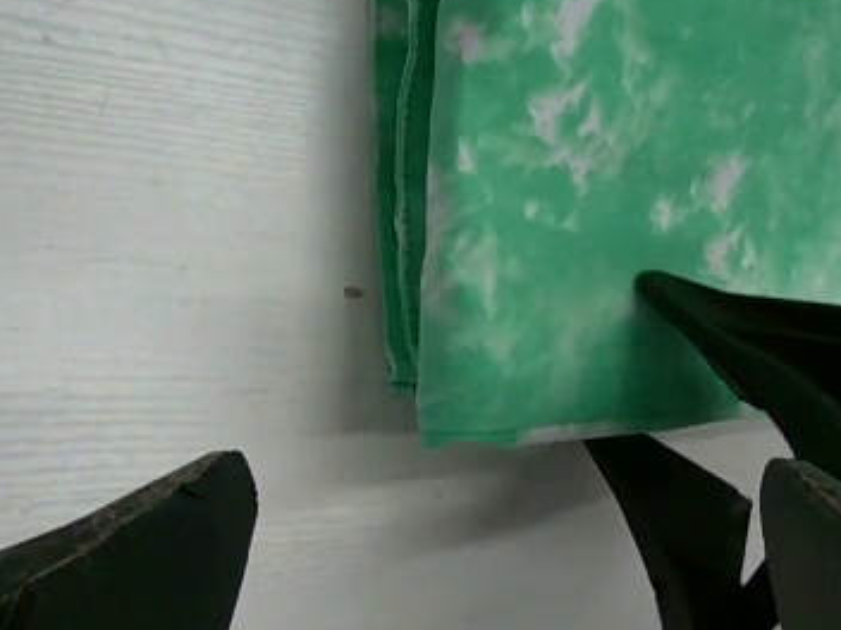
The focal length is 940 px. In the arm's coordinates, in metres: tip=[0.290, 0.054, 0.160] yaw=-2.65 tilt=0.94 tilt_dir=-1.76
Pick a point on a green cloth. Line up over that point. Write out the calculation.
Green cloth: pixel (694, 53)
Spot straight below the gripper: (173, 352)
Offset right in the picture ≈ 0.164 m
Offset up in the picture ≈ 0.088 m
Picture right, in the arm's axes = (cos(yaw), sin(yaw)) = (cos(-2.65), sin(-2.65)) = (-0.882, -0.472)
Picture up, in the arm's axes = (-sin(yaw), cos(yaw)) = (0.472, -0.882)
Move = offset right × picture right + offset up × picture up = 0.164 × (-0.882, -0.472) + 0.088 × (0.472, -0.882) = (-0.103, -0.155) m
Goal = tip + move = (0.290, 0.054) + (-0.103, -0.155) = (0.187, -0.101) m
Distance to move = √((-0.103)² + (-0.155)²) = 0.186 m
Lined up to begin with (within 0.02 m)? 0.186 ≥ 0.02, so no
